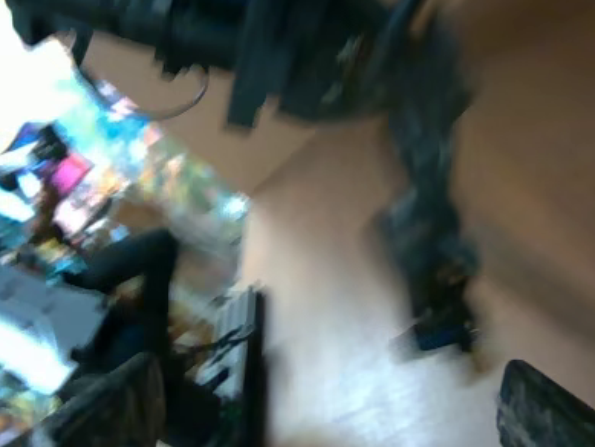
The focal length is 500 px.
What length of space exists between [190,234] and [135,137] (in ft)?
1.897

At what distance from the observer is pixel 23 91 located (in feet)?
7.806

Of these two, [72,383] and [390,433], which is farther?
[72,383]

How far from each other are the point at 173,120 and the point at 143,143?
1.746 meters

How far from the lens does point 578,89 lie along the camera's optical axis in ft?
1.387

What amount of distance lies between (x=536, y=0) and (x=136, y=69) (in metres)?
0.624

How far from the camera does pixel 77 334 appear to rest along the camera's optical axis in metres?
0.382

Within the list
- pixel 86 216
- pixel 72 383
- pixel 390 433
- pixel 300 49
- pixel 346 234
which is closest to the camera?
pixel 300 49

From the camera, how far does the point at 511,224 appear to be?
1.251 feet

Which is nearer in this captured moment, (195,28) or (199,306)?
(195,28)

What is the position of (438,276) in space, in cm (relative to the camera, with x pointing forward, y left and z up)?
(23.1, -6.7, -2.5)

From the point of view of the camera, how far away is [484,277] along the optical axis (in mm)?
369

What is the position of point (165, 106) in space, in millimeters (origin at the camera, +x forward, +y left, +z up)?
(881, 228, 205)

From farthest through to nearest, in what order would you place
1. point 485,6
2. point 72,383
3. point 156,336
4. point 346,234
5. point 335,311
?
1. point 485,6
2. point 346,234
3. point 335,311
4. point 156,336
5. point 72,383

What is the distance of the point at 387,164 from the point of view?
0.610 m

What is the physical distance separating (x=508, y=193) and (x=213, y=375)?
0.345 meters

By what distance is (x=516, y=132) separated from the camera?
1.489 feet

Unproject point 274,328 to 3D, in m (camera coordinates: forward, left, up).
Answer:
(0.561, 0.024, -0.116)

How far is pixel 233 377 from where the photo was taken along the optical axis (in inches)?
19.82

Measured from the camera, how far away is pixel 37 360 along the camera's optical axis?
37.4cm

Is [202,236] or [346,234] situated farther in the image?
[202,236]

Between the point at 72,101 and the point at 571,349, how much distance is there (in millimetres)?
2557

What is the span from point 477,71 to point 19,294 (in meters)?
0.532
